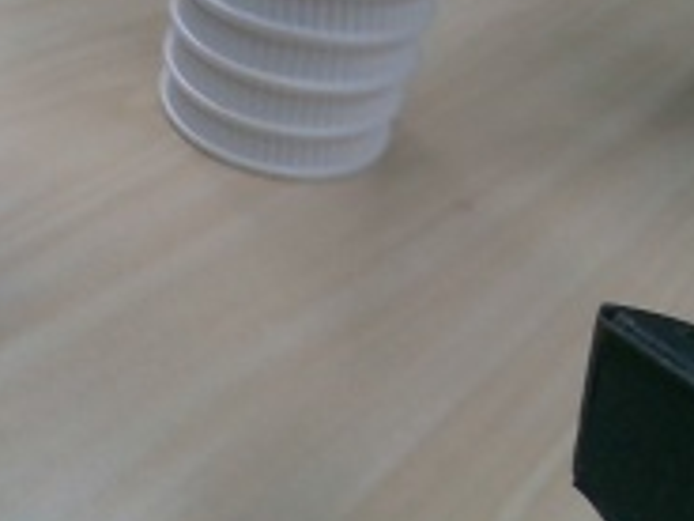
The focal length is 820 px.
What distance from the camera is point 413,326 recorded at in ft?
0.722

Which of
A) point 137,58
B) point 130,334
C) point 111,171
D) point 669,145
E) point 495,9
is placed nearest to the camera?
point 130,334

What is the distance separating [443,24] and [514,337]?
181mm

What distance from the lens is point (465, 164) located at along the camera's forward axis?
286 millimetres

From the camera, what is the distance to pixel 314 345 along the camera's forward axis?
20.6 cm

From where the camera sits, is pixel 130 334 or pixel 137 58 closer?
pixel 130 334

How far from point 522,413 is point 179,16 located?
14.6cm

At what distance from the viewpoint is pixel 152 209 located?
0.744 feet

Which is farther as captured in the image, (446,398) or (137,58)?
(137,58)

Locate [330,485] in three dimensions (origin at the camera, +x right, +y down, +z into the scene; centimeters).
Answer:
(-0.4, 4.9, 17.7)

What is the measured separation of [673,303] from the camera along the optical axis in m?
0.258

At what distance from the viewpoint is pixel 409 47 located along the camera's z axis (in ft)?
0.806

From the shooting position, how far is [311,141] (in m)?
0.244

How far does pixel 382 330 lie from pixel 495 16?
21.3cm

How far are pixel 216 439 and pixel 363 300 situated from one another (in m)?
0.064

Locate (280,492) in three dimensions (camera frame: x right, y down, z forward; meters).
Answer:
(-0.014, 0.049, 0.172)

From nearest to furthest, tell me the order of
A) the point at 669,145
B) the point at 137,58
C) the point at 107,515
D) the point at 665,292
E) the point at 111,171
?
the point at 107,515 < the point at 111,171 < the point at 665,292 < the point at 137,58 < the point at 669,145

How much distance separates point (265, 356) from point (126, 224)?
0.057 m

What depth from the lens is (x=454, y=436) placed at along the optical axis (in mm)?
197

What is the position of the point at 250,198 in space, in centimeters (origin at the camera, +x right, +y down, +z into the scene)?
(-2.9, -1.8, 24.2)

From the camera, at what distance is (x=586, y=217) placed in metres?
0.281

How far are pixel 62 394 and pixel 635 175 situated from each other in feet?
0.715

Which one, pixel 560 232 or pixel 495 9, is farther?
pixel 495 9
